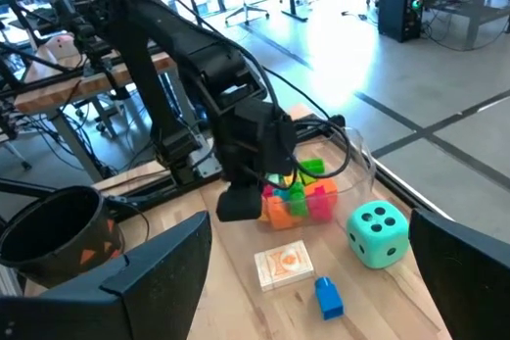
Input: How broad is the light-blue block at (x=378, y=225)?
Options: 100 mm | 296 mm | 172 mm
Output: 100 mm
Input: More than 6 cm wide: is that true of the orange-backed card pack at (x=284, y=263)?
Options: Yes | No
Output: Yes
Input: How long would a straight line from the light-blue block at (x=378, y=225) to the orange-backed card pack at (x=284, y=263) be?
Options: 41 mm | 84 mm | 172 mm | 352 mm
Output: 172 mm
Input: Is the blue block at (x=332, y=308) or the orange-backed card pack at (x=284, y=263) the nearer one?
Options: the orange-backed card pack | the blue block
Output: the blue block
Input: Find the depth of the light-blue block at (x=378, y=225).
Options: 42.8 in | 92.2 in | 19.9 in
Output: 19.9 in
